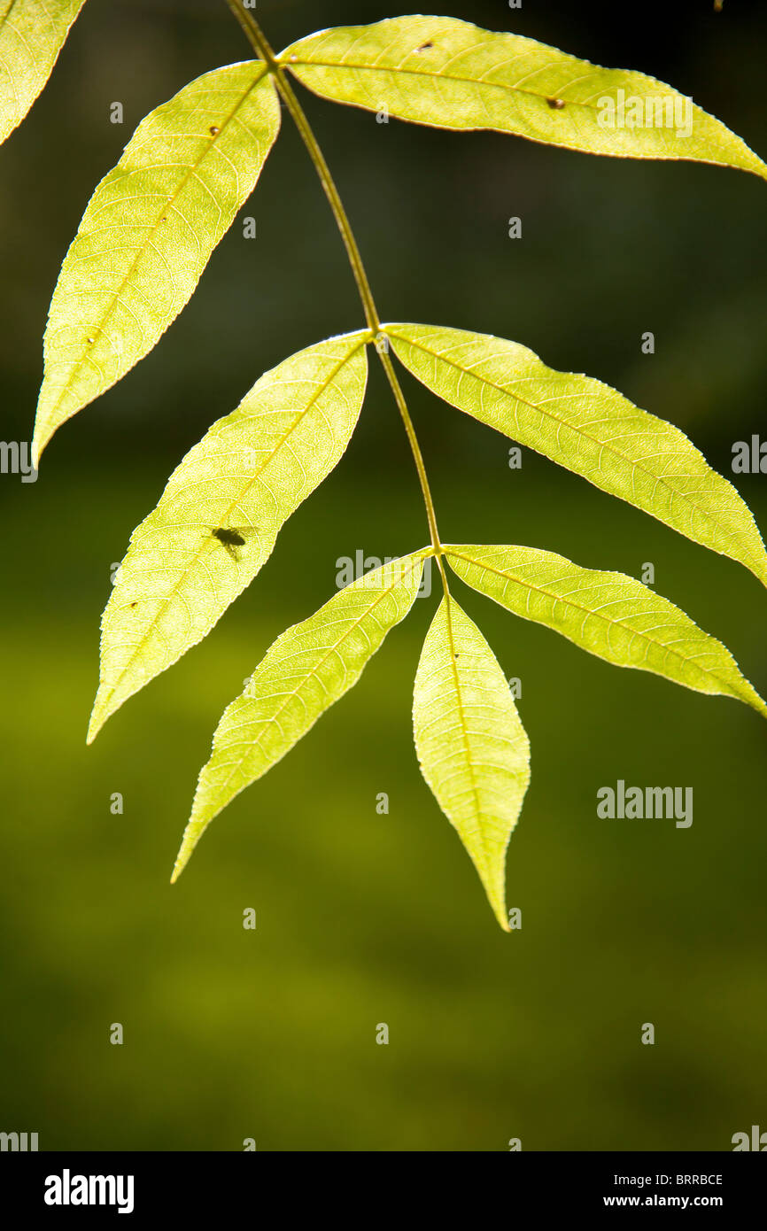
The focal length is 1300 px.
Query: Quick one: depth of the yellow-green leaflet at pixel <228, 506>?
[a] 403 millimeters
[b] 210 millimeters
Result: [b] 210 millimeters
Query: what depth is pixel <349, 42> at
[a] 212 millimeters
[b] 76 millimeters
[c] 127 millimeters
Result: [a] 212 millimeters
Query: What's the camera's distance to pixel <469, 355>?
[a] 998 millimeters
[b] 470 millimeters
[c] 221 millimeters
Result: [c] 221 millimeters
